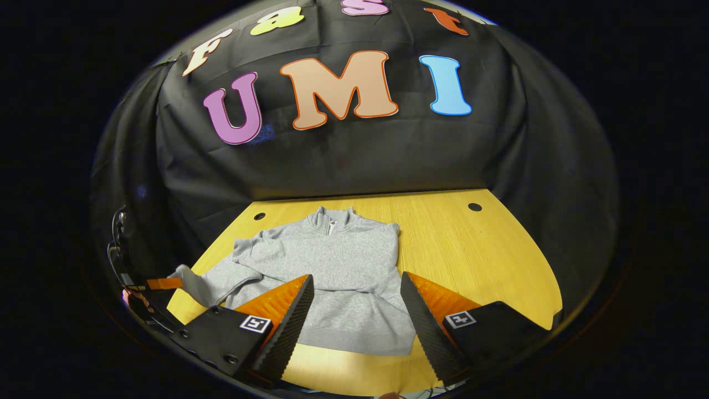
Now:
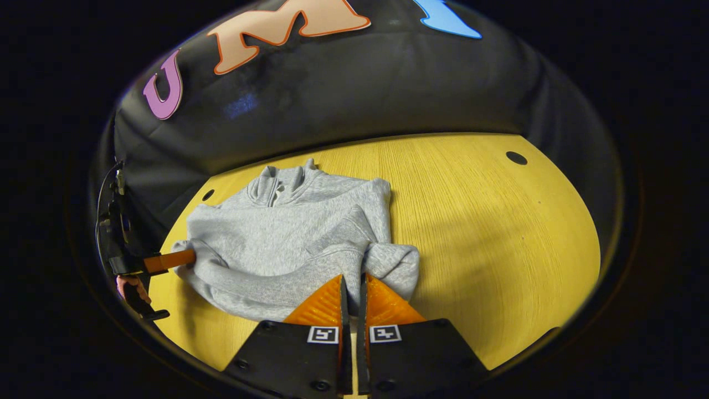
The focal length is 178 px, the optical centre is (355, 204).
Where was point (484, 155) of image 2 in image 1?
[452, 207]
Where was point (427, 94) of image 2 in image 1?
[423, 168]
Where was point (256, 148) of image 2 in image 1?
[306, 189]
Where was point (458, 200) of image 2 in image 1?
[430, 232]
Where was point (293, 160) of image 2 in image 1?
[333, 202]
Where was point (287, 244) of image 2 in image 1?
[345, 249]
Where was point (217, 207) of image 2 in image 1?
[282, 228]
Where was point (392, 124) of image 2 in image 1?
[399, 186]
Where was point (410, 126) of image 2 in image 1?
[410, 188]
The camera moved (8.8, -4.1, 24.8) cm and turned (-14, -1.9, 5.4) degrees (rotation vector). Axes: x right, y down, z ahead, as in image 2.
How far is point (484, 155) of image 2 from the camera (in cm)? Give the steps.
Same point in image 1: (452, 207)
Lens distortion: too large to triangulate
Depth ≈ 28.3 cm
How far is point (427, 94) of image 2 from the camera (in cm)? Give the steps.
Same point in image 1: (423, 168)
Lens distortion: too large to triangulate
Depth ≈ 30.3 cm
